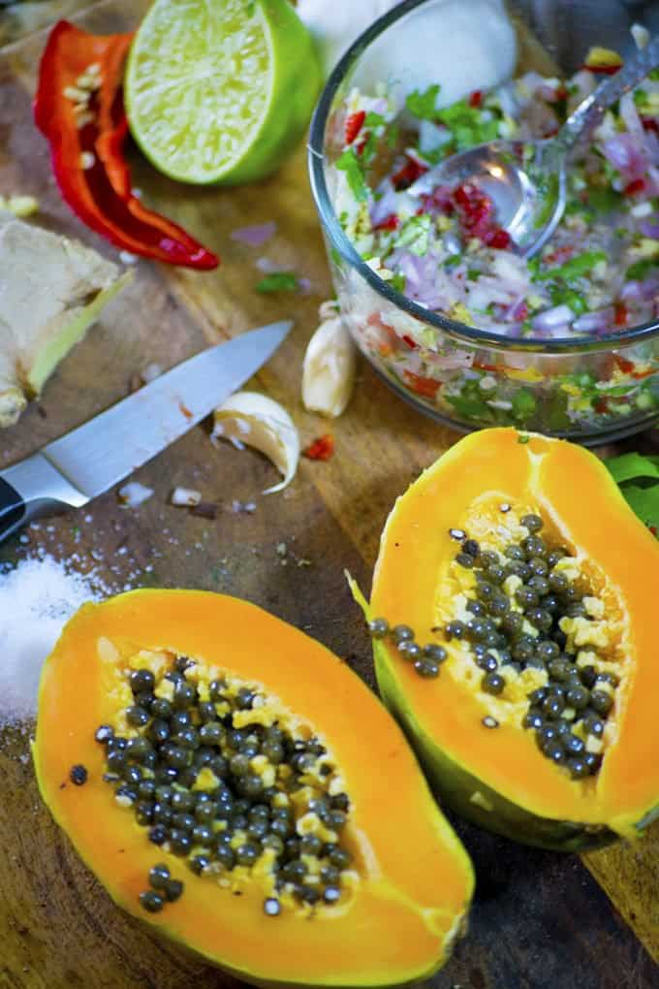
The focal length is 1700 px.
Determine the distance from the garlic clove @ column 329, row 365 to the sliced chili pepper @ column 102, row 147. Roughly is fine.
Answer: About 10 cm.
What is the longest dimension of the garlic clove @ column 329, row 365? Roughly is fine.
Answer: About 3 cm.
